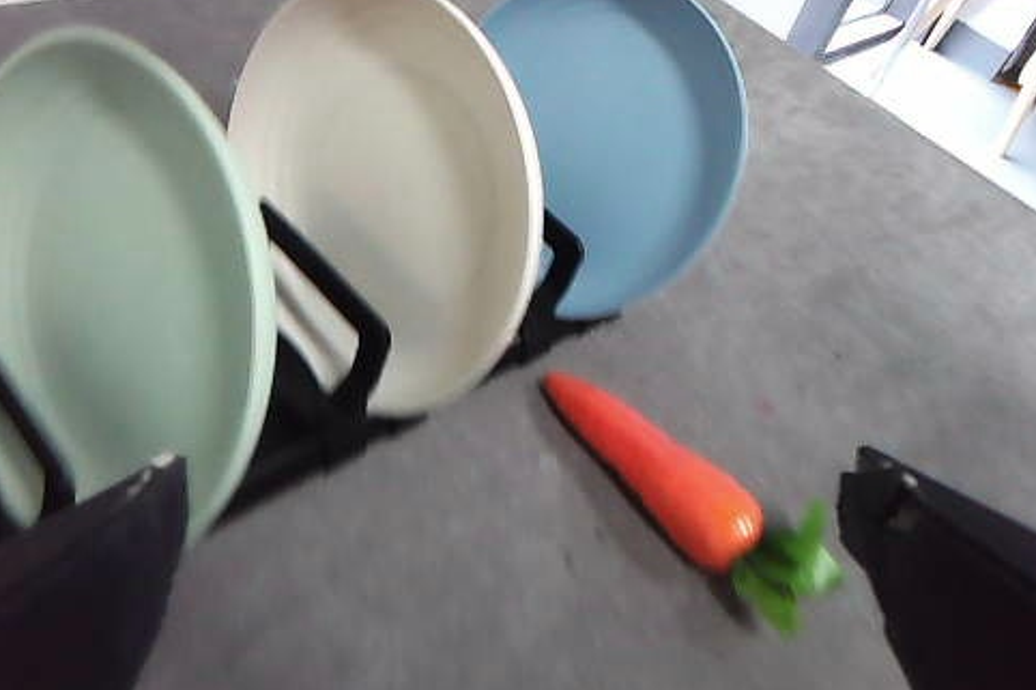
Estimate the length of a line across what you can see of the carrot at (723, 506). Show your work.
Physical size: about 18.5 cm
Endpoints: (550, 373), (829, 588)
Size in the image = sqrt((829 - 550)^2 + (588 - 373)^2) = 352 px
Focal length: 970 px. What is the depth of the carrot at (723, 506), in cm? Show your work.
Distance = focal length * physical size / size in the image = 970 * 18.5 / 352 = 51.0 cm
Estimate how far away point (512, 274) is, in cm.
41.8
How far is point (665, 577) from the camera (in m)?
0.491
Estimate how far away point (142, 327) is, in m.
0.396
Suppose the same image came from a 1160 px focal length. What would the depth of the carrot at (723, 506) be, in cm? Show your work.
Distance = focal length * physical size / size in the image = 1160 * 18.5 / 352 = 61.0 cm
